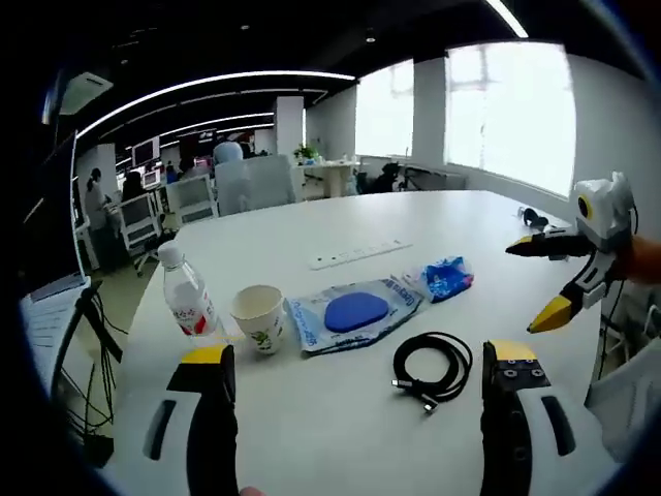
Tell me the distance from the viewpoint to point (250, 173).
about 106.9 cm
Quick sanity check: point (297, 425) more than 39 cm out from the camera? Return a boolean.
false
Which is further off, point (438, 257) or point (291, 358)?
point (438, 257)
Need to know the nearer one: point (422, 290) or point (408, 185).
point (422, 290)
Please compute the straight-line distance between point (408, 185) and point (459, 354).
about 301.3 cm
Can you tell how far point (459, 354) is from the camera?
about 26.6 cm
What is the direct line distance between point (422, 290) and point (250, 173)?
about 110.1 cm
